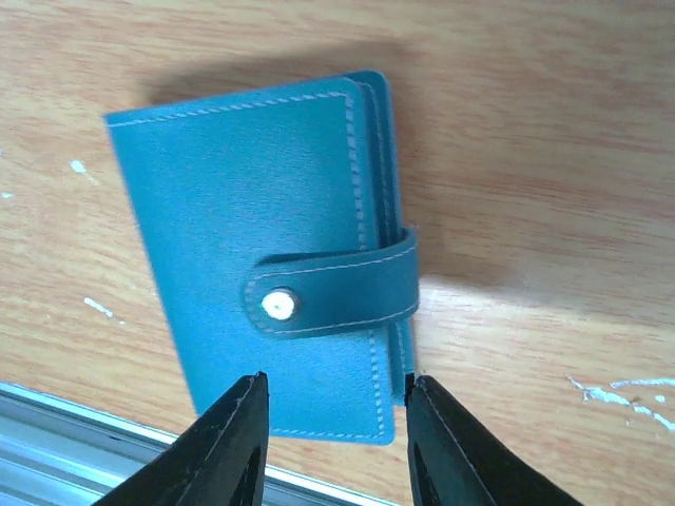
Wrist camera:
(1) Check which of pixel (137, 185) and pixel (181, 387) is farther from the camera.
Solution: Pixel (181, 387).
(2) Which is nearest the camera out of pixel (114, 359) and pixel (348, 20)?
Solution: Pixel (348, 20).
(3) When you look at this picture and think about how far things are from the camera, which would you say is nearer, pixel (285, 382) or pixel (296, 183)?
Solution: Pixel (296, 183).
(4) Find the distance between pixel (34, 89) and the camera. Measure in mm. A rough figure will do.
Solution: 132 millimeters.
